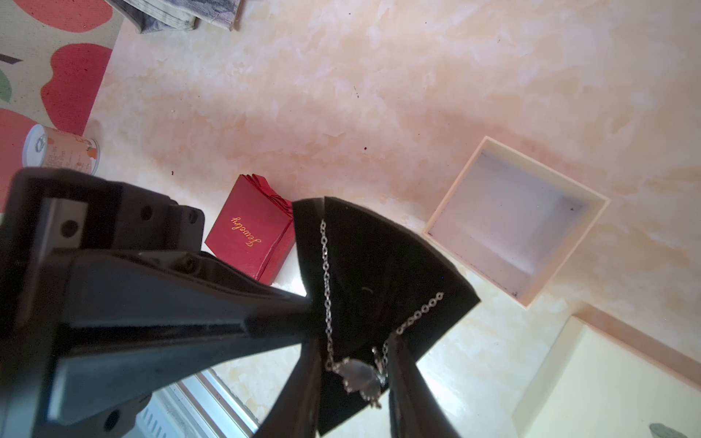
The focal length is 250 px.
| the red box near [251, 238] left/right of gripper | left |
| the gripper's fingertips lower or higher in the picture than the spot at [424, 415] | higher |
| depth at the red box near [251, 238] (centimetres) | 24.7 |
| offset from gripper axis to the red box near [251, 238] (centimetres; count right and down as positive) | [-10.3, 4.5] |
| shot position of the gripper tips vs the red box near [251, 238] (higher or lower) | lower |
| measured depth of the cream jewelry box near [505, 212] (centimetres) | 20.2 |
